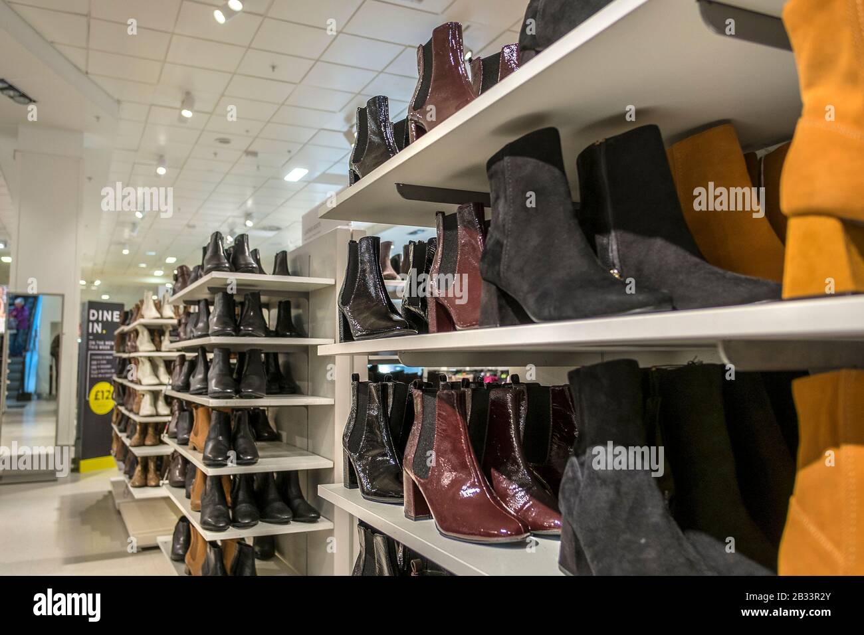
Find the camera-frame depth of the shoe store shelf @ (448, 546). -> 175.6 centimeters
